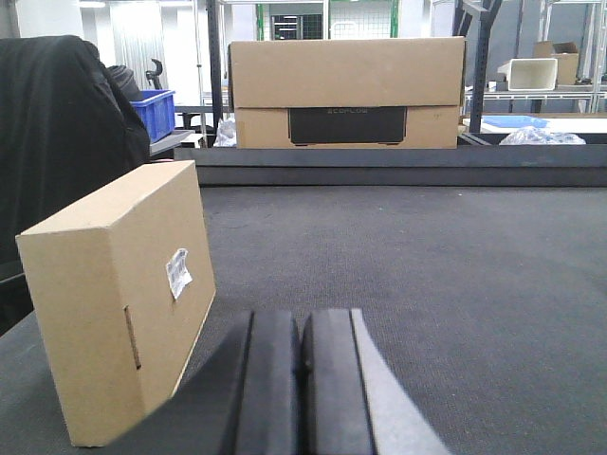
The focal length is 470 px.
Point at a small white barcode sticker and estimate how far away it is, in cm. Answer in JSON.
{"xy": [176, 273], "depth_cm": 38.3}
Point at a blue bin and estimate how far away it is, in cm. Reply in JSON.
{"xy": [151, 108], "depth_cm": 164.5}
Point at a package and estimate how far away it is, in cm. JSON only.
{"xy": [118, 313], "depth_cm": 28.4}
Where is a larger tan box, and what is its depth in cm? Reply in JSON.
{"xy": [345, 71], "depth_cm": 93.2}
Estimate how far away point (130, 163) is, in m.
1.084
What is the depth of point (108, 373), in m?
0.296
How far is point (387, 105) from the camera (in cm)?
94.9
